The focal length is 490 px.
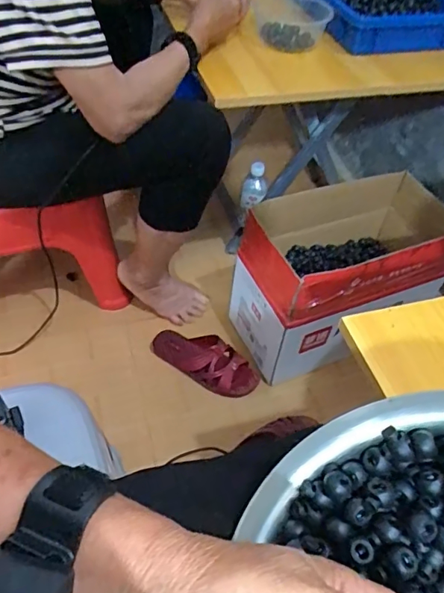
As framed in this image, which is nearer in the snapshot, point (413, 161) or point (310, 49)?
point (310, 49)

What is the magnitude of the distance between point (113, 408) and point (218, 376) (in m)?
0.22

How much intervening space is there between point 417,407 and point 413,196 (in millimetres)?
797

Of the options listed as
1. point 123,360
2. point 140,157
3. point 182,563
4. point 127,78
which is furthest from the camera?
point 123,360

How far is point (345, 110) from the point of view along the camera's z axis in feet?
3.42

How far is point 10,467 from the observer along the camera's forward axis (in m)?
0.26

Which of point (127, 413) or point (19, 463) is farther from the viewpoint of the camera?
point (127, 413)

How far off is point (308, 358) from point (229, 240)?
1.467ft

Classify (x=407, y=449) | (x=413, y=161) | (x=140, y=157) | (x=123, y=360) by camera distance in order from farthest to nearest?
1. (x=413, y=161)
2. (x=123, y=360)
3. (x=140, y=157)
4. (x=407, y=449)

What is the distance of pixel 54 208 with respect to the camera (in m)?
0.85

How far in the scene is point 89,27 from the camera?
2.083 ft

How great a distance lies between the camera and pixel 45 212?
2.800ft

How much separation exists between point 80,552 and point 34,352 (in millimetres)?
845

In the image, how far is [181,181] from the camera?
0.84 metres

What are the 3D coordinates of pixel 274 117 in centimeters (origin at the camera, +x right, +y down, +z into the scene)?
(15.5, -52.9, 146.8)

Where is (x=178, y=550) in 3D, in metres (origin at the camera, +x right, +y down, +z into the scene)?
(-0.022, 0.127, 0.241)

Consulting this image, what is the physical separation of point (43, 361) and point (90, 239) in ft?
0.92

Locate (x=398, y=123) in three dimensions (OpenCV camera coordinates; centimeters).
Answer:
(44.9, -44.0, 125.9)

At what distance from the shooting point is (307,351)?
3.153 ft

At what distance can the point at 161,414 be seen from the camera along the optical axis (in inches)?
38.18

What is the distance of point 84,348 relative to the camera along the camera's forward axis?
1052 mm

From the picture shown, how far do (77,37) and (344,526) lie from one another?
629 millimetres
